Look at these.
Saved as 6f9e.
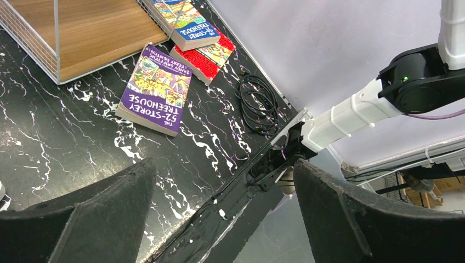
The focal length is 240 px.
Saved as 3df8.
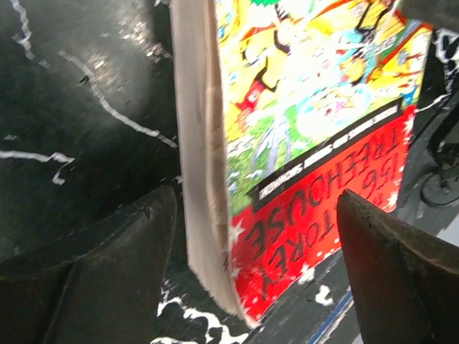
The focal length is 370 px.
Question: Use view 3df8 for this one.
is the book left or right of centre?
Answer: right

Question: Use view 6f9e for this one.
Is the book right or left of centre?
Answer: left

